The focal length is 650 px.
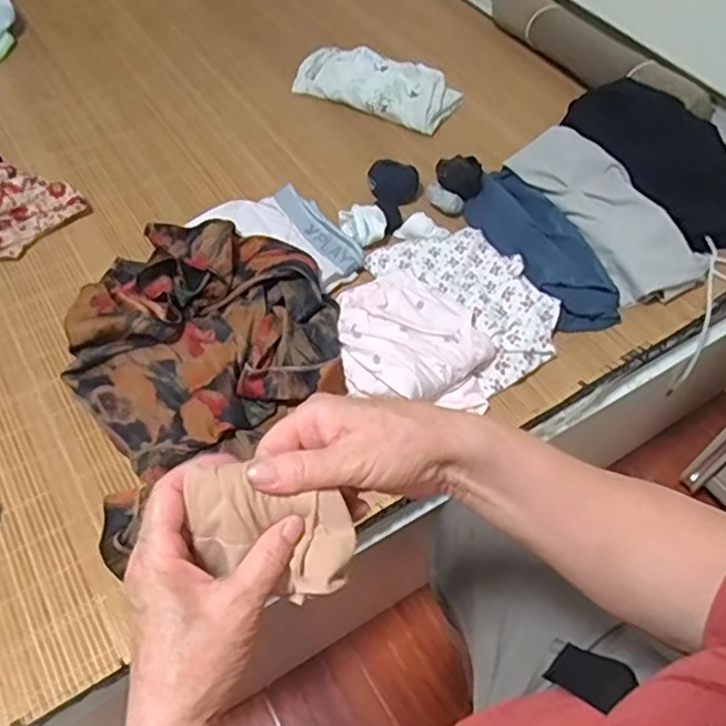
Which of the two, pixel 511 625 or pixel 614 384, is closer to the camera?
pixel 511 625

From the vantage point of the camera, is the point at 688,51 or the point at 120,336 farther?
the point at 688,51

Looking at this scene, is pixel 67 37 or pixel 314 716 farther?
pixel 67 37

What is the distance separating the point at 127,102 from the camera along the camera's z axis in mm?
1161

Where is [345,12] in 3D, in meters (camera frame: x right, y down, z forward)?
(-0.037, -0.754, 1.392)

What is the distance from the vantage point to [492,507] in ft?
1.239

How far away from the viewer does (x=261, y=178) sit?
106.4 cm

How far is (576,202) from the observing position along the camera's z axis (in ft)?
3.189

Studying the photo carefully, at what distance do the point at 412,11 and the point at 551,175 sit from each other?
63.5cm

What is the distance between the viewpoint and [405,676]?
100.0cm

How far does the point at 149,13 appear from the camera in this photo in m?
1.366

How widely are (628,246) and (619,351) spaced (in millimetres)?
161

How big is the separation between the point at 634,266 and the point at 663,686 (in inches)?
28.58

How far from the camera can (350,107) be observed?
1.158 metres

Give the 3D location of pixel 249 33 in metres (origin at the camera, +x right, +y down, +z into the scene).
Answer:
(-0.233, -0.675, 1.327)

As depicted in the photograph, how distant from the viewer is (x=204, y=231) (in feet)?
3.033

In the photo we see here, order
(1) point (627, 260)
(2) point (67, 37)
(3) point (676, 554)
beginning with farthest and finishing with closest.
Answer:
(2) point (67, 37) > (1) point (627, 260) > (3) point (676, 554)

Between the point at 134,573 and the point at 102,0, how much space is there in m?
1.451

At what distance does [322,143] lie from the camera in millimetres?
1119

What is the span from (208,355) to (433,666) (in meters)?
0.611

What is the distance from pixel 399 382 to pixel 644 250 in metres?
0.445

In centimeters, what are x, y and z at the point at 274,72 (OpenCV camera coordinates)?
(-16.7, -54.9, 122.4)

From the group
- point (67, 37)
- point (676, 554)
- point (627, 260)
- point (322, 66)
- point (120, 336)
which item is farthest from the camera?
point (67, 37)
